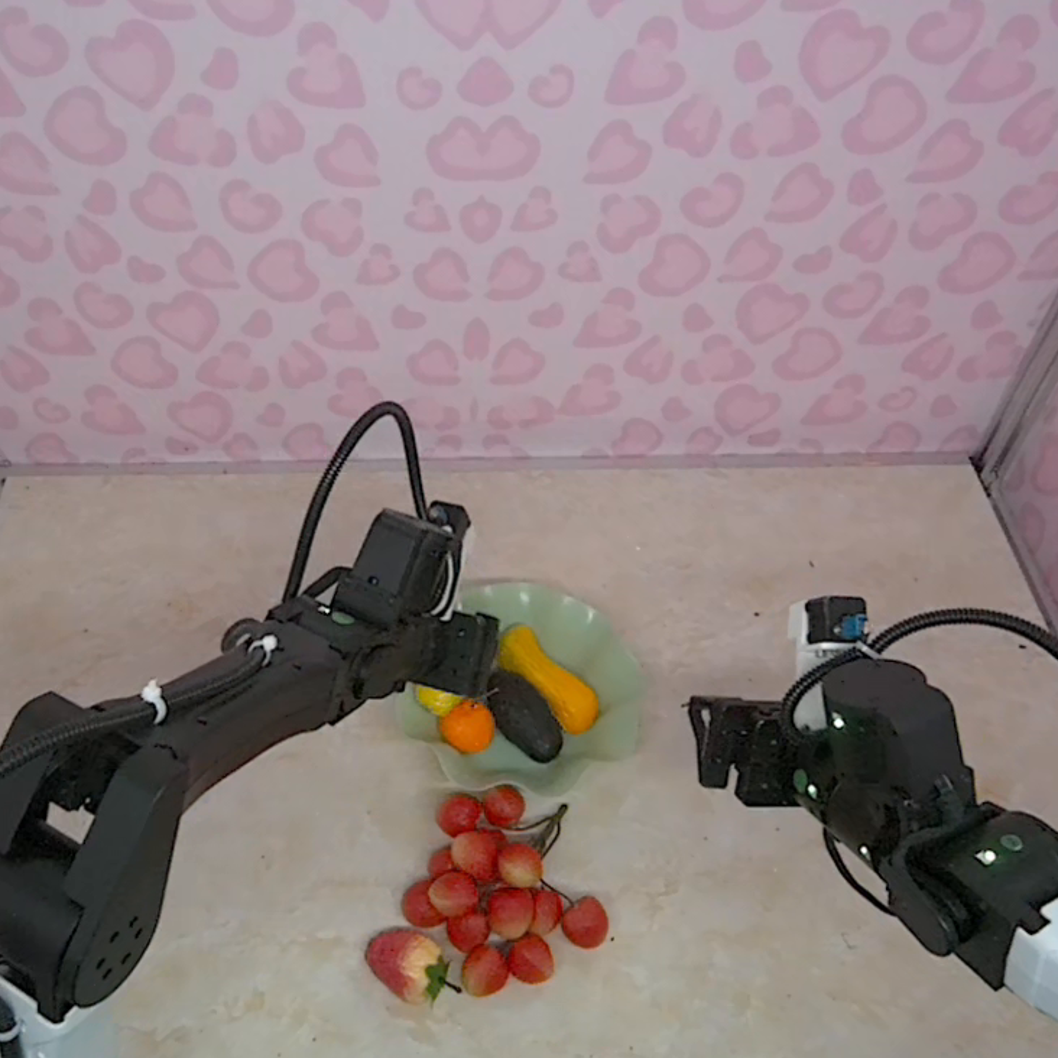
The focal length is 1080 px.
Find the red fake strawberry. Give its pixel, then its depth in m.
(412, 964), 0.834 m
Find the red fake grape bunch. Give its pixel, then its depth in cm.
(486, 889), 86.7 cm
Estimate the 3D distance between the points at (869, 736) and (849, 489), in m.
0.675
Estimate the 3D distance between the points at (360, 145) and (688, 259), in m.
0.343
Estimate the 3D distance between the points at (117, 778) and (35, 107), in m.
0.694
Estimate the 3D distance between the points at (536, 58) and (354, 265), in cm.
26.1
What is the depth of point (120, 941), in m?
0.524
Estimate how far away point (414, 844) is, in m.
0.938
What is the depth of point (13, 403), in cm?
120.3
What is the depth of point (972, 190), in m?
1.018
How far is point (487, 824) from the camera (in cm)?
91.8
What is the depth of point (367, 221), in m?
1.042
